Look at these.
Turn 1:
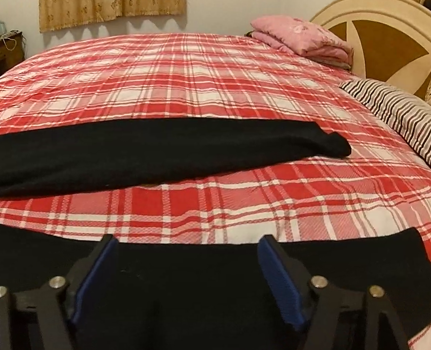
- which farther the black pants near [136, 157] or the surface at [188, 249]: the black pants near [136, 157]
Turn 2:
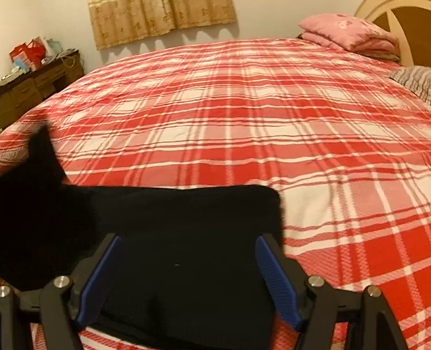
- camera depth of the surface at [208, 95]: 455 mm
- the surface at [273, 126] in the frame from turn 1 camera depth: 366 mm
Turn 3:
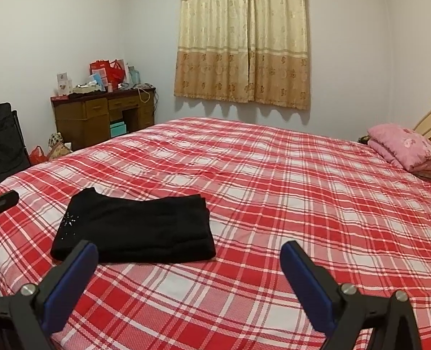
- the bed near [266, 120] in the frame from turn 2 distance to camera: 348 mm
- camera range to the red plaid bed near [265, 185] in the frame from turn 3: 639 mm
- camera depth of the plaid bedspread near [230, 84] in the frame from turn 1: 496 mm
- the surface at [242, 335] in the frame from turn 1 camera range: 125 mm
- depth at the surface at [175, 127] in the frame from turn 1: 329 mm
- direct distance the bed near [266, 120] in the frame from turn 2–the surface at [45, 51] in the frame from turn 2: 2867 mm
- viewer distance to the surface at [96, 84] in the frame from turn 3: 2018 mm
